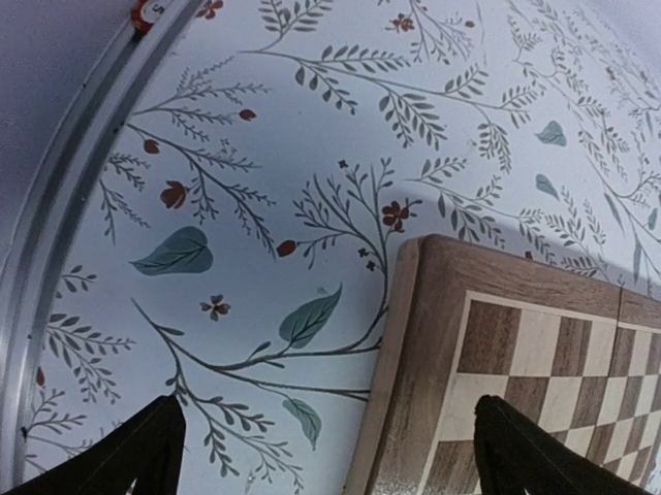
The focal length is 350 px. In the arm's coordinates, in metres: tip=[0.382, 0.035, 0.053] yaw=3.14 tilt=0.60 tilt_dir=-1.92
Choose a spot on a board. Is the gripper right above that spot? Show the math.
Board: at (485, 322)
Where the gripper would land: (302, 377)
Error right in the image ≈ 0.073 m
Error up in the image ≈ 0.023 m
Image right, in the arm's axes = (cos(yaw), sin(yaw)) = (cos(3.14), sin(3.14)) = (-1.000, 0.002)
Image up, in the arm's axes = (-sin(yaw), cos(yaw)) = (-0.002, -1.000)
Move = error right * image right + error up * image up = 0.073 * (-1.000, 0.002) + 0.023 * (-0.002, -1.000) = (-0.073, -0.023) m
New position = tip + move = (0.382, 0.035) + (-0.073, -0.023) = (0.309, 0.012) m
Distance to move = sqrt((-0.073)^2 + (-0.023)^2) = 0.077 m
Lined up (within 0.02 m)? 0.077 >= 0.02, so no
